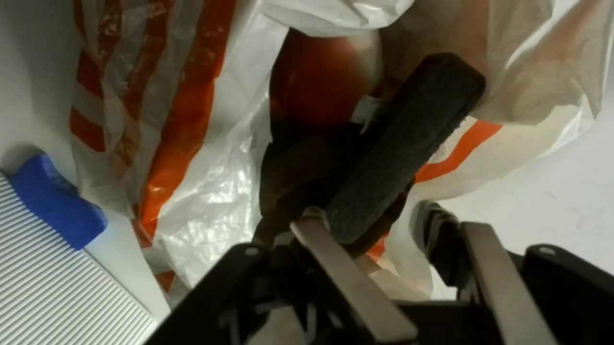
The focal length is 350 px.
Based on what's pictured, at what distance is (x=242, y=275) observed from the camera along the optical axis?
0.327 ft

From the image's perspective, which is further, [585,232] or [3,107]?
[3,107]

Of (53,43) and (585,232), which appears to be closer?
(585,232)

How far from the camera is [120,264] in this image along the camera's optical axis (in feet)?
1.45

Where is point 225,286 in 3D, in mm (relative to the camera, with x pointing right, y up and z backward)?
(-22, -30, -95)

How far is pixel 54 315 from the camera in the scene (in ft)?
1.22

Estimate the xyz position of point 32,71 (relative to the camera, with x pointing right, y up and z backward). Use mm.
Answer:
(-282, 106, -359)

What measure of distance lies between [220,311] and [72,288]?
411mm

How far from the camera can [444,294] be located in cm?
33.2

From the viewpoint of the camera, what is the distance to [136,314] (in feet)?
1.46

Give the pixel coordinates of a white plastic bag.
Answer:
(216,215)

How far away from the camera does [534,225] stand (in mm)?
285

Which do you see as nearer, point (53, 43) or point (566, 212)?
point (566, 212)

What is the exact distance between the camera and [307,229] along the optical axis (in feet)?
0.43

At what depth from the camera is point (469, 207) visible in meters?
0.29

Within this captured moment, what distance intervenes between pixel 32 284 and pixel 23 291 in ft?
0.04

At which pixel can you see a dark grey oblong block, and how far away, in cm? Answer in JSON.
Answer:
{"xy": [407, 124], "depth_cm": 17.1}

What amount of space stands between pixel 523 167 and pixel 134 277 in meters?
0.44

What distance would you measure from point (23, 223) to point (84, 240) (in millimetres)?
66
